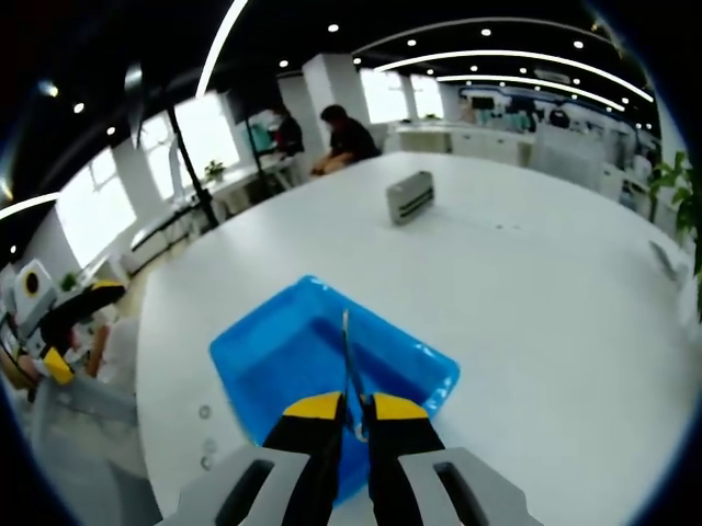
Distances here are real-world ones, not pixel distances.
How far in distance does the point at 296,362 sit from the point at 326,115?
2.039 meters

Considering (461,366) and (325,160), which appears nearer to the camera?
(461,366)

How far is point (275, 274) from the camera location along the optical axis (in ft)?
1.115

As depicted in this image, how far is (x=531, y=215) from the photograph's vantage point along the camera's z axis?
342 millimetres

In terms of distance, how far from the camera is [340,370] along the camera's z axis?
19.3cm

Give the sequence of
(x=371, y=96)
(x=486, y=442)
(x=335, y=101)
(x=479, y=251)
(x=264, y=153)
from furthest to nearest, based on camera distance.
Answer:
(x=371, y=96), (x=335, y=101), (x=264, y=153), (x=479, y=251), (x=486, y=442)

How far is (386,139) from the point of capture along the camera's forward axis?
1905 millimetres

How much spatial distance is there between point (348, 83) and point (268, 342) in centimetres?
423.8

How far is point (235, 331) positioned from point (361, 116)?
4.275 m

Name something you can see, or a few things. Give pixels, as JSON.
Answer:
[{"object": "tweezers", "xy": [346, 350]}]

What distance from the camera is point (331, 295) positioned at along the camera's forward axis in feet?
0.646

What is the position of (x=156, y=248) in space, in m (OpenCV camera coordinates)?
(-3.241, -0.515, 2.740)

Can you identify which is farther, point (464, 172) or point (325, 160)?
point (325, 160)

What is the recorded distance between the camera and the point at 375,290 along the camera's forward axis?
27.0 centimetres

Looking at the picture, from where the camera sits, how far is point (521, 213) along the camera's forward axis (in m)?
0.353

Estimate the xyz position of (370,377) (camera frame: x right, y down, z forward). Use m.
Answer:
(0.013, 0.082, 0.182)

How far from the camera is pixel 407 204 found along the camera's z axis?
36.2 cm

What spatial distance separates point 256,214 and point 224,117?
377.9 centimetres
